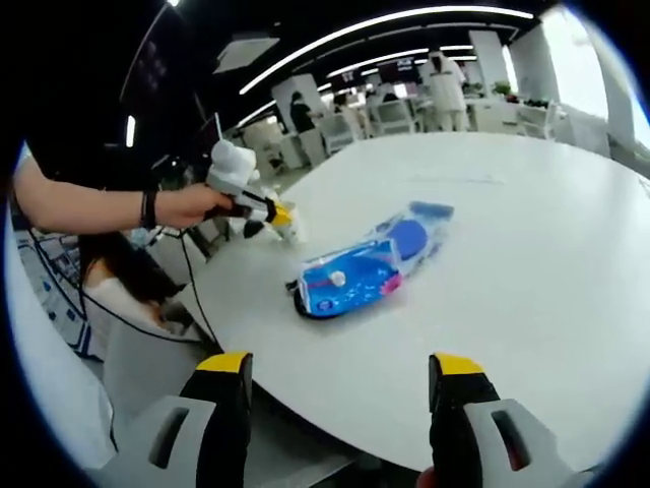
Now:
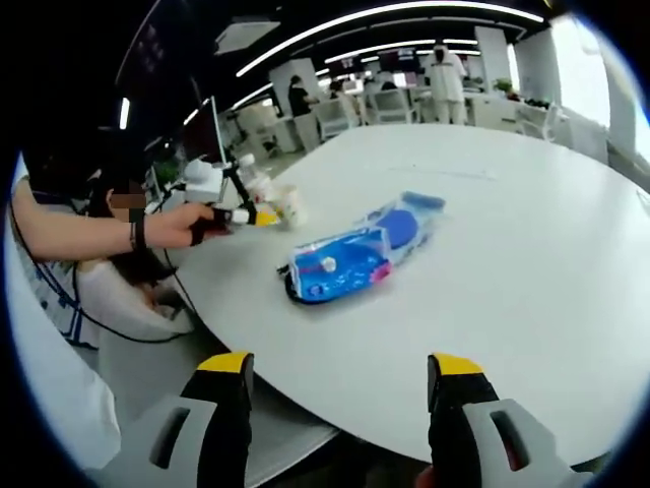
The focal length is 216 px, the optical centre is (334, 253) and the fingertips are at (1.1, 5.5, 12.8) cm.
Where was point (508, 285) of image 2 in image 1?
[520, 289]
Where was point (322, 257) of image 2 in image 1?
[331, 271]
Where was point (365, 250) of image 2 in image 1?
[374, 262]
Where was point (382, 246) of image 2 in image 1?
[391, 257]
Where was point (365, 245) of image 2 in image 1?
[374, 257]
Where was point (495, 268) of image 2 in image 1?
[506, 273]
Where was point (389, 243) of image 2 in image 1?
[398, 255]
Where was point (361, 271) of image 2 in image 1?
[370, 284]
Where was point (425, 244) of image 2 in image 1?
[435, 254]
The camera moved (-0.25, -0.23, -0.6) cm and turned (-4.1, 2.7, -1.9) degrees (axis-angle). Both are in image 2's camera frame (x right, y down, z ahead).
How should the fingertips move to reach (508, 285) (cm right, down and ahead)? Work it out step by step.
In image 1: (520, 289)
Lens distortion: too large to triangulate
Depth ≈ 22.3 cm
Right of the camera ≈ 23.8 cm
Down from the camera ≈ 4.3 cm
Offset = (right, down, depth) − fingertips = (23.8, 4.3, 22.3) − (1.1, 5.5, 12.8) = (22.7, -1.2, 9.5) cm
Would the fingertips close on that exact spot? no
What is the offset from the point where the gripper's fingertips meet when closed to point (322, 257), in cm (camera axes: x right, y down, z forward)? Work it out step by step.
In image 1: (331, 271)
Lens distortion: small
Without the rotation = (331, 271) rotated by (4.1, -2.7, 1.9) degrees = (320, 255)
Parallax in x = 320 − 322 = -2 px, too small to triangulate
Depth ≈ 29.4 cm
Right of the camera = (x − centre x) × depth ÷ focal length = (322 − 334) × 29.4 ÷ 216 = -1.6 cm
Down from the camera = (y − centre y) × depth ÷ focal length = (257 − 253) × 29.4 ÷ 216 = 0.5 cm
Offset = (right, down, depth) − fingertips = (-1.6, 0.5, 29.4) − (1.1, 5.5, 12.8) = (-2.7, -5.0, 16.6) cm
Would the fingertips close on that exact spot? no
